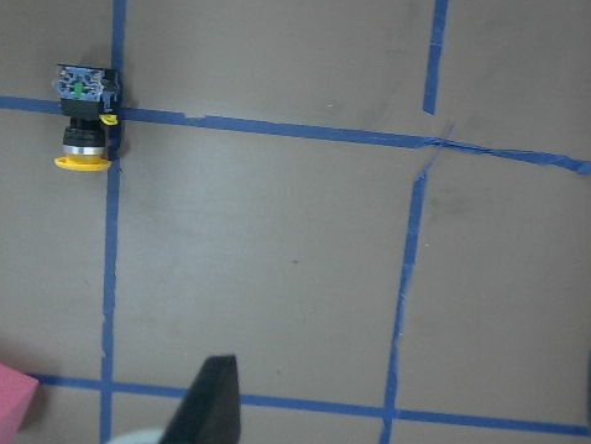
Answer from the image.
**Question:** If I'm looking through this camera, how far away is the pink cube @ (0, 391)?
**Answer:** 45.7 cm

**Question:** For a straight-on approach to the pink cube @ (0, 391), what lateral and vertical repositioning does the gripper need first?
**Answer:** 30.8 cm to the left; 15.8 cm down

